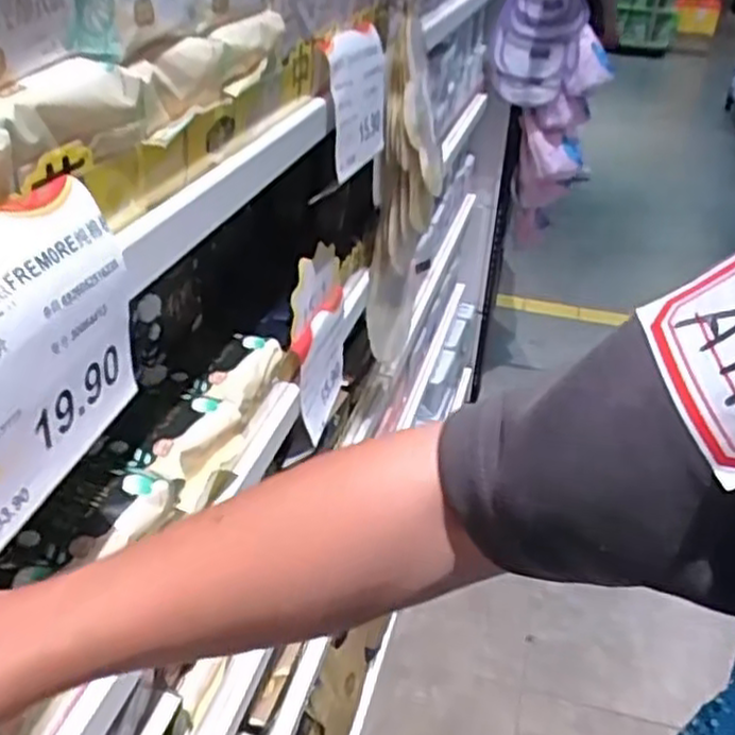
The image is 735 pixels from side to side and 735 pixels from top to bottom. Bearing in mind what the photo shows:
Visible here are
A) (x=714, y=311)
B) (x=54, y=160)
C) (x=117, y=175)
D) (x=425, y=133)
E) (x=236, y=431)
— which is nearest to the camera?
(x=714, y=311)

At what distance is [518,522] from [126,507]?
28.5cm

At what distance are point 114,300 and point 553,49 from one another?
65.05 inches

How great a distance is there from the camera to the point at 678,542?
0.261 m

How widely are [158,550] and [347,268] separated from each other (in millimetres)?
609

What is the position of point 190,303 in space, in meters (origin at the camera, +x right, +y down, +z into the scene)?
(-0.146, -0.053, 0.638)

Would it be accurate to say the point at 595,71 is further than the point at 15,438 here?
Yes

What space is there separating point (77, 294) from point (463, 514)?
0.598ft

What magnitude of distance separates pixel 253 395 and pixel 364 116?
0.295 m

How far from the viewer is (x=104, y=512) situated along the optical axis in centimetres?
47.0

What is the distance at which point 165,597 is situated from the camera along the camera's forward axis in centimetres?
30.2

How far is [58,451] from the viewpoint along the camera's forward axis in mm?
333

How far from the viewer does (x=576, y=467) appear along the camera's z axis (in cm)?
27.2

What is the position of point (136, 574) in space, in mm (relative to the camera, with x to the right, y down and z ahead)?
(-90, 81, 302)

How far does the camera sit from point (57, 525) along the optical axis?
460 mm

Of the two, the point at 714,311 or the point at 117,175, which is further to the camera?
the point at 117,175

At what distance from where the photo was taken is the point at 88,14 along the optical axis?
358mm

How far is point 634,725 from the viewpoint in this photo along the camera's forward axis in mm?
1639

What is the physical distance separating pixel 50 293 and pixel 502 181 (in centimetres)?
195.2

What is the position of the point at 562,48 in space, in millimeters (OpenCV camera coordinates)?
(441, -722, 1746)

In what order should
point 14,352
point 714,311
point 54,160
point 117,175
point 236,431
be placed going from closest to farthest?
point 714,311 < point 14,352 < point 54,160 < point 117,175 < point 236,431

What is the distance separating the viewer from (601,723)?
1.639m

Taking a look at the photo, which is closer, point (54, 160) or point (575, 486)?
point (575, 486)
